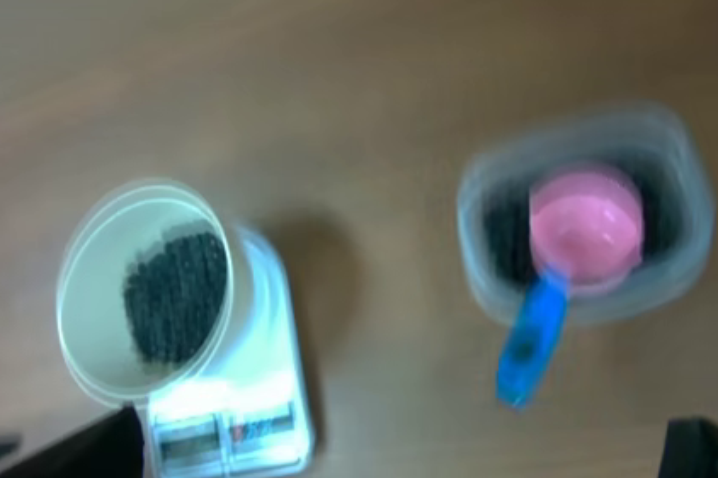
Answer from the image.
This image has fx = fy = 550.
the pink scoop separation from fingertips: 322mm
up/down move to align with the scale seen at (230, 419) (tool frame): 266mm down
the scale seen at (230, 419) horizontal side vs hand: Left
